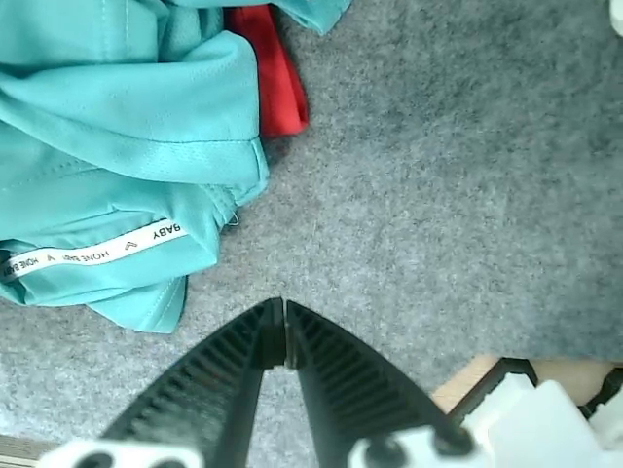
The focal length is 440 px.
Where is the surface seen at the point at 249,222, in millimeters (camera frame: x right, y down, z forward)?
(-30, -6, 215)

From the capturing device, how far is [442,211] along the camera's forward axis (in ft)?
0.659

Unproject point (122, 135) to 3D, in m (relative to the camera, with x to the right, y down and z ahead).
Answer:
(-0.065, -0.035, 0.152)

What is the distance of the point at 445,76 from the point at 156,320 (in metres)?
0.177

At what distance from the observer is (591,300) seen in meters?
0.206

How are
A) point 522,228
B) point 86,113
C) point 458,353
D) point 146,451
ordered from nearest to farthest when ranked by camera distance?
1. point 146,451
2. point 86,113
3. point 522,228
4. point 458,353

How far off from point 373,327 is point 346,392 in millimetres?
134

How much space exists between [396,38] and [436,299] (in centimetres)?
11.9

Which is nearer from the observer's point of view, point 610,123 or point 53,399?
point 610,123

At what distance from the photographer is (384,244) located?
0.686 ft

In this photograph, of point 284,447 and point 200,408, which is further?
point 284,447

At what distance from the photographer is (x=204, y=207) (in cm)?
18.7

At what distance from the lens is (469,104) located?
0.187m

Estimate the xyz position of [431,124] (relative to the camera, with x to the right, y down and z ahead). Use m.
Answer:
(0.053, -0.048, 0.191)

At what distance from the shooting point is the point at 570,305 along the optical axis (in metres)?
0.207

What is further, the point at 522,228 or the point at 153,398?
the point at 522,228

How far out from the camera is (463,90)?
185mm

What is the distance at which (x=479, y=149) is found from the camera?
7.54 inches

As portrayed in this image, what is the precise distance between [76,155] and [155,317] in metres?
0.099

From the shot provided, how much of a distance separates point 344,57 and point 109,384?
0.217 metres

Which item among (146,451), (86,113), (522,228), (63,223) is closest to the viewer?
(146,451)

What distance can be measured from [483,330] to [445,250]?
0.149 feet

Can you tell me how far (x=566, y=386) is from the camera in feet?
0.740
